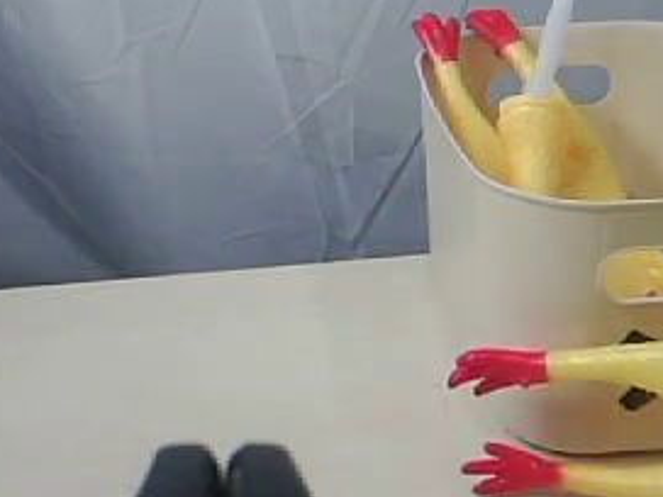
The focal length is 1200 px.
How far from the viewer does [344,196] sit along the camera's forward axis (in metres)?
0.947

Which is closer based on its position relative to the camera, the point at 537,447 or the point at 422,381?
the point at 537,447

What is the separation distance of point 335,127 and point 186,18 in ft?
0.463

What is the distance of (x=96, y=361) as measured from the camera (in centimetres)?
68.8

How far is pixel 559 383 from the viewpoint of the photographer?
1.892 ft

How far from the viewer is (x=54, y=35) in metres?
0.878

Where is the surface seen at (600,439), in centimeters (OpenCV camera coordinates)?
(12.7, 9.1, 59.2)

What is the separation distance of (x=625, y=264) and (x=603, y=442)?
9.0cm

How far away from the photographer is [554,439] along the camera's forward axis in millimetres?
597

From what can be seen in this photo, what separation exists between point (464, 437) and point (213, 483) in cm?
52.7

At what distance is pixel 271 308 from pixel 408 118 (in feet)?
0.792

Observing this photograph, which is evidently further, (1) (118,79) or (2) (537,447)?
(1) (118,79)

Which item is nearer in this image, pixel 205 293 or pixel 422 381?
pixel 422 381

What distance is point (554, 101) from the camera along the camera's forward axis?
0.658 meters

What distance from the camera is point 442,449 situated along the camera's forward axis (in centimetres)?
61.4

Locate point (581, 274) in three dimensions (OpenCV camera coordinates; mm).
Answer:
(109, 11, 544)

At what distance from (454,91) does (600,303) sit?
18.3cm

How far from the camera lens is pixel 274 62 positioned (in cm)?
88.4

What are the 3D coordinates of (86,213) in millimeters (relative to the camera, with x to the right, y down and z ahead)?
(-206, -30, 997)

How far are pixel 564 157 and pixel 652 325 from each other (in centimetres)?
12.9

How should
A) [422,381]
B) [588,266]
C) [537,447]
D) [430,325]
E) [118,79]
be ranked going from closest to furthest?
1. [588,266]
2. [537,447]
3. [422,381]
4. [430,325]
5. [118,79]

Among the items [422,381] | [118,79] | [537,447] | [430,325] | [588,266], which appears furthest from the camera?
[118,79]

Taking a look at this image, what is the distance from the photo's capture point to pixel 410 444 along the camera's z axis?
61.6cm
